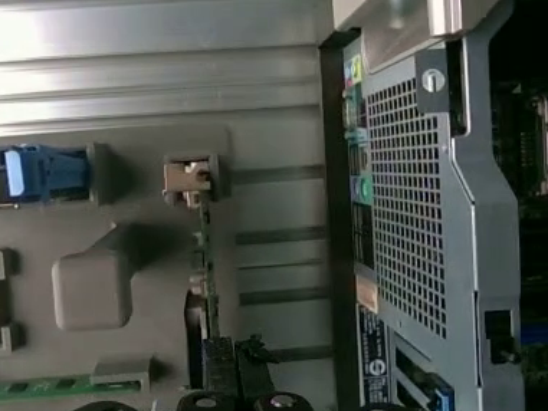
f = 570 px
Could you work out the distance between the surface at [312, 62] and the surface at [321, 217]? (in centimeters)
10.1
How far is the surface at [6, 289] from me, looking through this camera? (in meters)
0.342
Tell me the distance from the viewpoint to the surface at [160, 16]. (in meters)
0.353
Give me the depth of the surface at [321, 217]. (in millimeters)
375
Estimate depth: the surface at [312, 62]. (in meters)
0.368
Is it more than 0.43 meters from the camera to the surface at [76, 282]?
no
